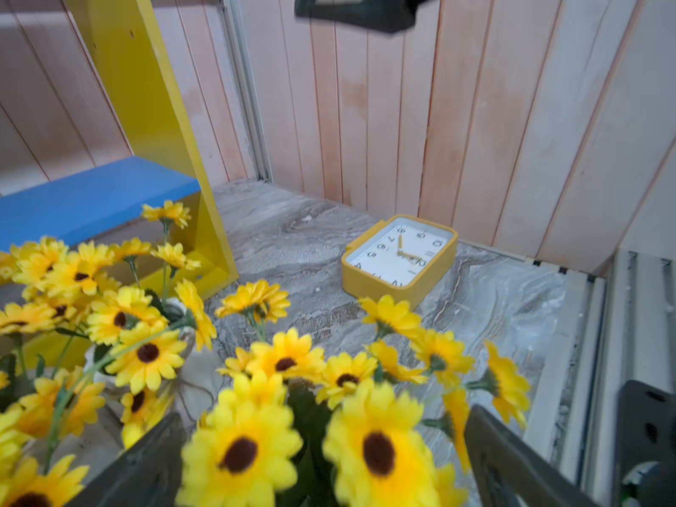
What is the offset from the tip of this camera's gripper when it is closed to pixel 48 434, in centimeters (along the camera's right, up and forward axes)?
(-13.6, -2.9, 3.5)

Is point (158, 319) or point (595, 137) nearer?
point (158, 319)

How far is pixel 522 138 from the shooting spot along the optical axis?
40.3 centimetres

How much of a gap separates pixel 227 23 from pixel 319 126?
0.28 metres

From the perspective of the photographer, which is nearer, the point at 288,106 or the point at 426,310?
the point at 426,310

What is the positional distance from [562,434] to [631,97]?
0.34 m

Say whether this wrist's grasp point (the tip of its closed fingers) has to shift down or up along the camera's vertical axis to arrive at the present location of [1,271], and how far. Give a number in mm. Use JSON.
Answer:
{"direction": "up", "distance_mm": 41}

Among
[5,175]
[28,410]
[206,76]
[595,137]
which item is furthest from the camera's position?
[206,76]

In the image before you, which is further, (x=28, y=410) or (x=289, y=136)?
(x=289, y=136)

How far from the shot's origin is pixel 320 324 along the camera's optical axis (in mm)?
326

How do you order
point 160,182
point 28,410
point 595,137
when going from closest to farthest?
point 28,410, point 160,182, point 595,137

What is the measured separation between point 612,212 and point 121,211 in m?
0.57

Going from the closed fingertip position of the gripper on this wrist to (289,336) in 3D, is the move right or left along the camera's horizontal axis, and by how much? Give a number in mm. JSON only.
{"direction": "left", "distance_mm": 25}

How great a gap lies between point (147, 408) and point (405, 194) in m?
0.50

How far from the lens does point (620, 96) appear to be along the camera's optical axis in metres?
0.33

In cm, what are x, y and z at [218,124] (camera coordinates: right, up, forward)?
(-28.5, 28.6, 66.4)

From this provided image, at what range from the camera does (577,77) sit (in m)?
0.34

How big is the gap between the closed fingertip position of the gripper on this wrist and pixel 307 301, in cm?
26.5

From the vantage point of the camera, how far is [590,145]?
363 millimetres

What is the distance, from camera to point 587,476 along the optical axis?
0.695 feet

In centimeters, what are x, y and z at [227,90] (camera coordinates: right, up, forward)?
(-26.0, 35.6, 66.0)

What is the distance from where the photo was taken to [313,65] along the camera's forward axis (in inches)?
21.75

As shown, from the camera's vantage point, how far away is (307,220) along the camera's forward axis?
0.52 meters

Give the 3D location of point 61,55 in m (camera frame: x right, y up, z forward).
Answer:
(-0.444, 0.297, 0.440)

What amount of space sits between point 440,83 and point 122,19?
0.40 m

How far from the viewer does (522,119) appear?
1.291ft

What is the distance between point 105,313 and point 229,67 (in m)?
0.66
